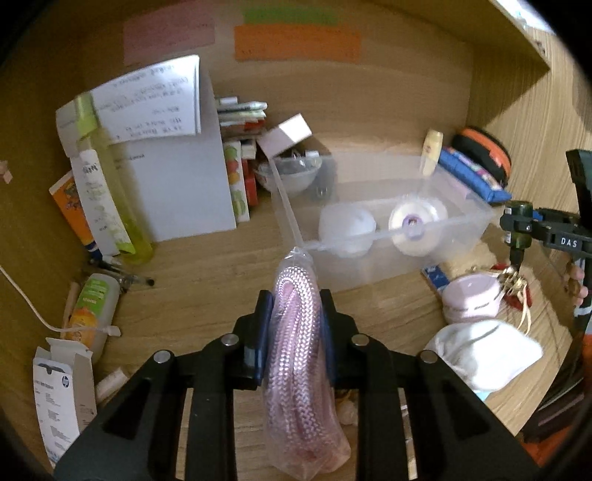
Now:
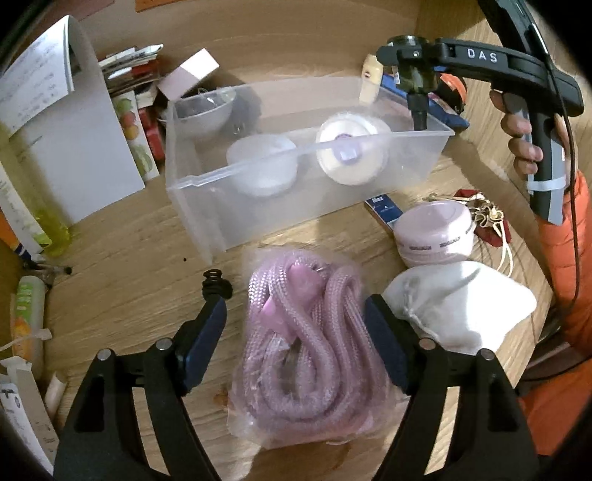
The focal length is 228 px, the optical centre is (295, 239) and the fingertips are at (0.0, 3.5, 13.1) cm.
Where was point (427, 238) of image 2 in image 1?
[466, 302]
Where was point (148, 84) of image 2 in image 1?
[252, 139]
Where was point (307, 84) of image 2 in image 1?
[380, 160]
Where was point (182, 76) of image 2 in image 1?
[280, 136]
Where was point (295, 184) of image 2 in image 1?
[370, 251]
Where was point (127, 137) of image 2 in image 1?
[230, 181]
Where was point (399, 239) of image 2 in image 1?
[445, 302]
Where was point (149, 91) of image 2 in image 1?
[252, 145]
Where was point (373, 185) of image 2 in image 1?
[429, 257]
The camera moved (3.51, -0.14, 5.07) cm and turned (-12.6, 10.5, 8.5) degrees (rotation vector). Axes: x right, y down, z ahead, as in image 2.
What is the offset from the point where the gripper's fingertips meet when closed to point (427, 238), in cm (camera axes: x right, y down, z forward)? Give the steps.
In image 1: (466, 302)
Lens distortion: too large to triangulate
Estimated depth: about 12.7 cm
Right of the camera: about 8.3 cm
Down from the camera: about -0.1 cm
From the fingertips = (right, down, depth) - fingertips = (8.3, -0.1, 12.7) - (0.0, 3.5, 13.1) = (8.3, -3.6, -0.4) cm
Between the fingers? no
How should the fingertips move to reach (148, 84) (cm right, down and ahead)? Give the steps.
In image 1: (252, 139)
Lens distortion: too large to triangulate
Estimated depth: about 15.7 cm
Right of the camera: about -15.3 cm
Down from the camera: about -16.0 cm
From the fingertips = (right, down, depth) - fingertips = (-15.3, -16.0, 15.7) - (0.0, 3.5, 13.1) = (-15.3, -19.5, 2.6) cm
Between the fingers? no
